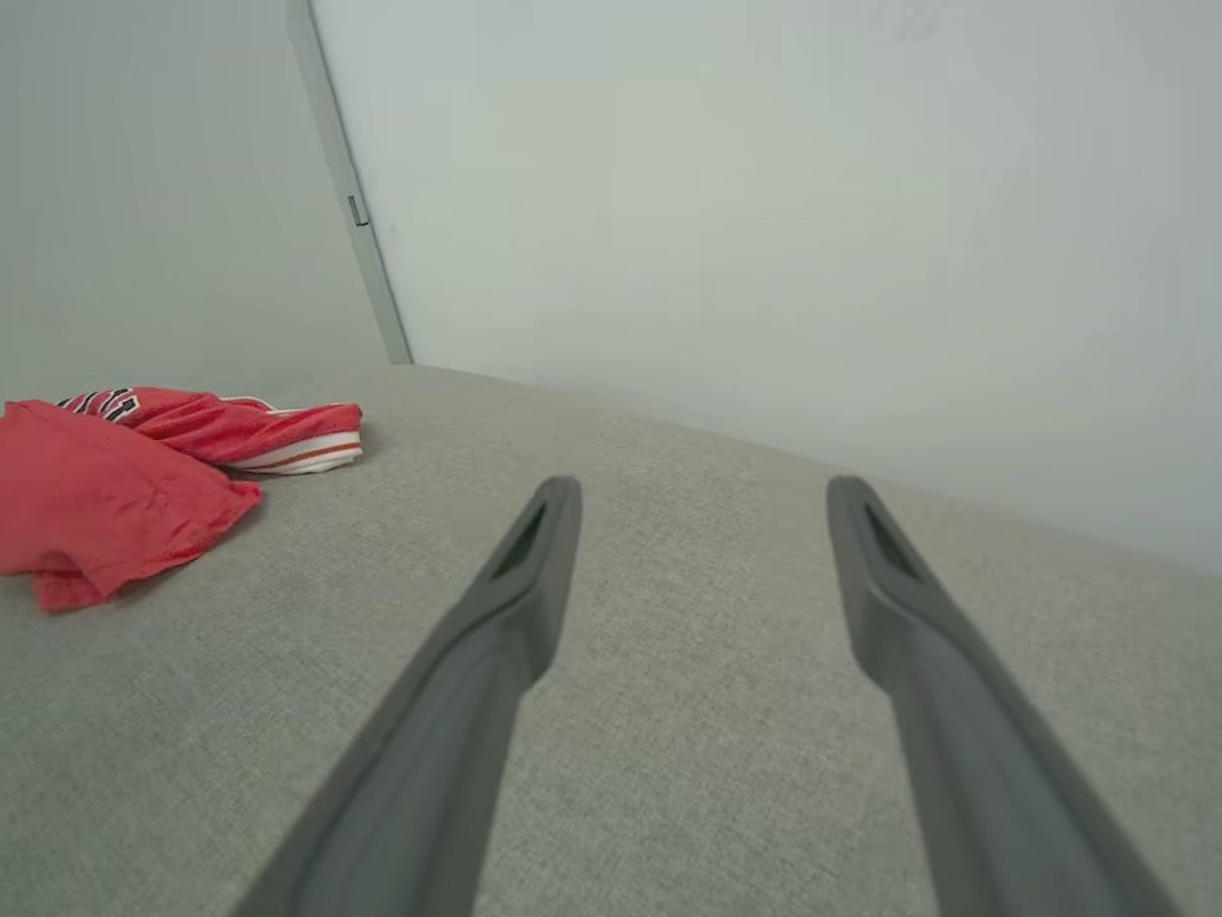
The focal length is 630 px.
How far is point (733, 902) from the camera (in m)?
0.18
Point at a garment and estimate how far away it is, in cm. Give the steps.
Position in the image: (230, 431)
Opposite edges: (109, 422), (360, 443)
Apparent size = √((360 − 109)² + (443 − 422)²) = 252 px
Real size ≈ 15.5 cm
Depth = focal length × real size / apparent size = 630 × 15.5 / 252 = 38.8 cm
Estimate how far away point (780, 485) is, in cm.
38.7
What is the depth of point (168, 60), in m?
0.59
